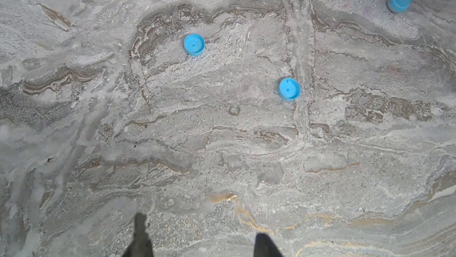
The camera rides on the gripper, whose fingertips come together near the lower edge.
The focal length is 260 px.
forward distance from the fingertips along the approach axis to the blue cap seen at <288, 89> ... 23 centimetres
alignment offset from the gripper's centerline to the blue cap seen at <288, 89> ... 11 centimetres to the right and 5 centimetres down
